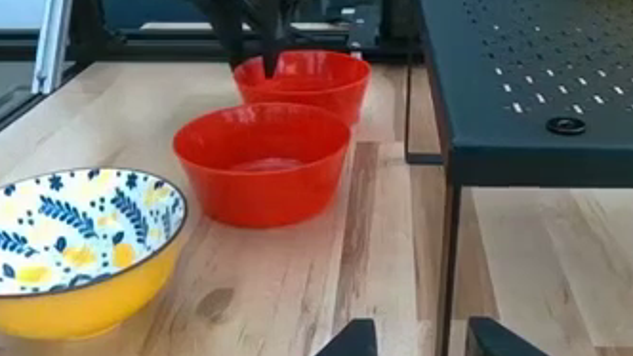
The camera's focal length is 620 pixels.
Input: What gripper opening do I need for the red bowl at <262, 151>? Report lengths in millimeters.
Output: 98 mm
